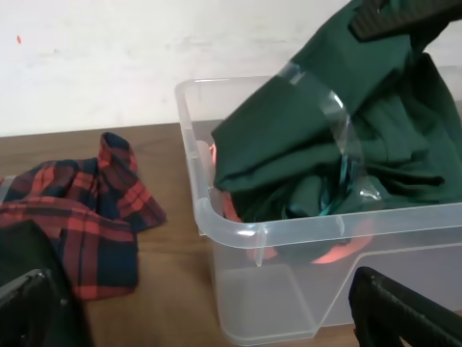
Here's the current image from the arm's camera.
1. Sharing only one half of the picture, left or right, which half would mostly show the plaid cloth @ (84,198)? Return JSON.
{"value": "left"}
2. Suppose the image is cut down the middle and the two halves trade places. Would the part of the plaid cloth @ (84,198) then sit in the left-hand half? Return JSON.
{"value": "no"}
